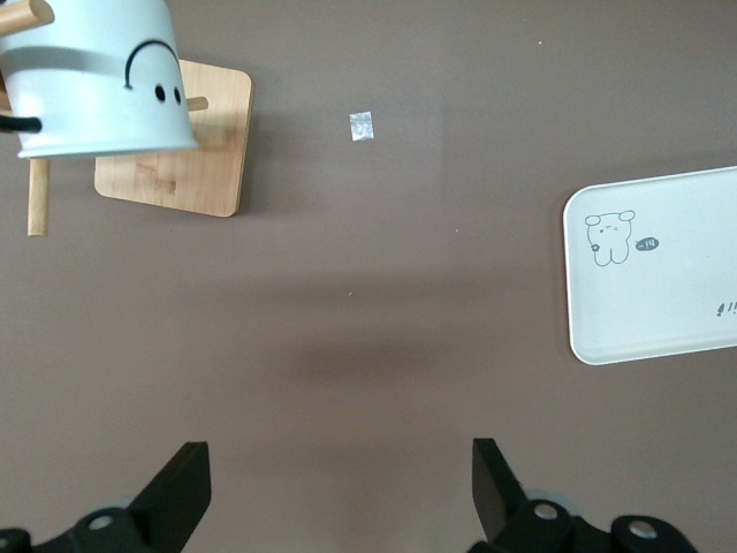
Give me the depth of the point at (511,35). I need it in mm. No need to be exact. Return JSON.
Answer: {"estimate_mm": 484}
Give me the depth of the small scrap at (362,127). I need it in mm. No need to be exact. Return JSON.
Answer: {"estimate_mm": 499}
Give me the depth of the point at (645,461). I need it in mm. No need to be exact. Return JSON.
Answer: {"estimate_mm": 581}
